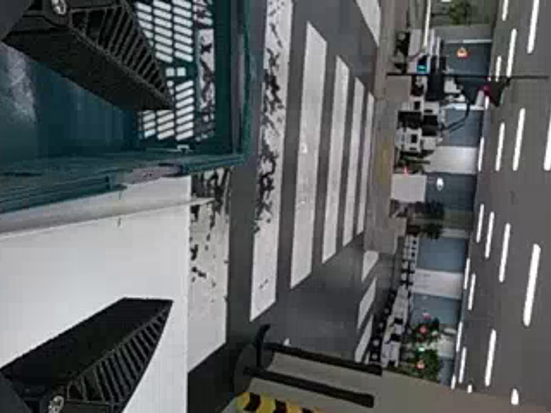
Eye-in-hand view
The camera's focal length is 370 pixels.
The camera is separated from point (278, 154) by 2.74m.
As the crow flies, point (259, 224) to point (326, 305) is 2.34m.
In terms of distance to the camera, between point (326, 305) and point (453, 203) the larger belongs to point (453, 203).
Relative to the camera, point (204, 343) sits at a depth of 2.08m.
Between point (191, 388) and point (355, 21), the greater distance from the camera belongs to point (355, 21).
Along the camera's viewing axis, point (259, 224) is 2.58m out.
